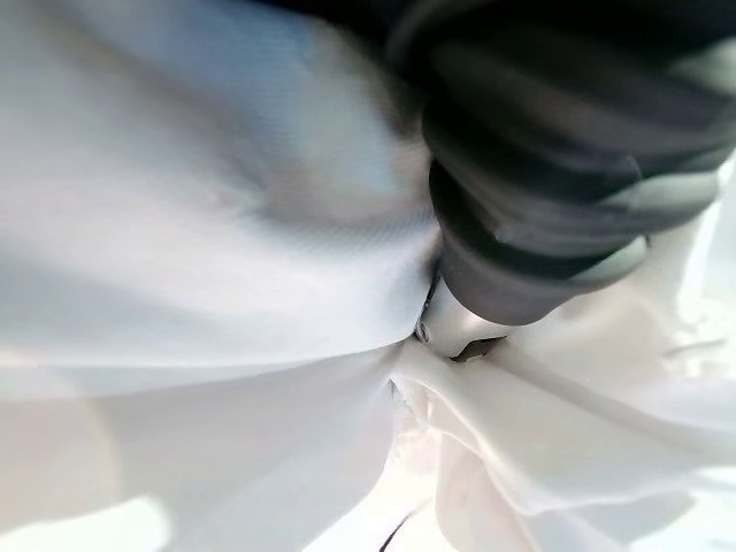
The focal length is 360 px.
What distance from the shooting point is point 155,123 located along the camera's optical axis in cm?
5.2

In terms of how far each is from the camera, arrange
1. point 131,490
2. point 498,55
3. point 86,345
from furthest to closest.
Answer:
point 131,490 → point 86,345 → point 498,55

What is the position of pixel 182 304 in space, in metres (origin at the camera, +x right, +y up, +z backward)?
(-0.038, -0.002, -0.070)

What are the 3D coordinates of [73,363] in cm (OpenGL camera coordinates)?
(-6.3, -1.4, -7.3)

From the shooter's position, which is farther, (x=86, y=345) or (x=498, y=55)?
(x=86, y=345)

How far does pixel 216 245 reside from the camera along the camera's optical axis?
6.3 centimetres

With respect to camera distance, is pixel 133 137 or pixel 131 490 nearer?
pixel 133 137

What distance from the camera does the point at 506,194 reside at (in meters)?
0.060

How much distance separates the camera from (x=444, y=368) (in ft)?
0.329

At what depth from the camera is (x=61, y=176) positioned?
2.08 inches

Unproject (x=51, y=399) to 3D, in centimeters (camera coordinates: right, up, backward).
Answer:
(-7.3, -2.3, -7.9)

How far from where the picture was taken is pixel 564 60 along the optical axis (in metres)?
0.046

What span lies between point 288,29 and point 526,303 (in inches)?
2.53

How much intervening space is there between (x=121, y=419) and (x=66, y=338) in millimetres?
29

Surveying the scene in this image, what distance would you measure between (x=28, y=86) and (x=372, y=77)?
0.157 feet

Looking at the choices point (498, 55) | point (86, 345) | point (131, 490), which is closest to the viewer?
point (498, 55)

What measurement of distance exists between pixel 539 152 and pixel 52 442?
0.115 meters

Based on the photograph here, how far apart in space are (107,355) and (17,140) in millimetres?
40

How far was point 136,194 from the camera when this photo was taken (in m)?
0.056

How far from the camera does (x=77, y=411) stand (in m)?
0.082

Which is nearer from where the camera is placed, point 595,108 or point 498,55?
point 498,55

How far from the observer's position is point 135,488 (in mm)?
89
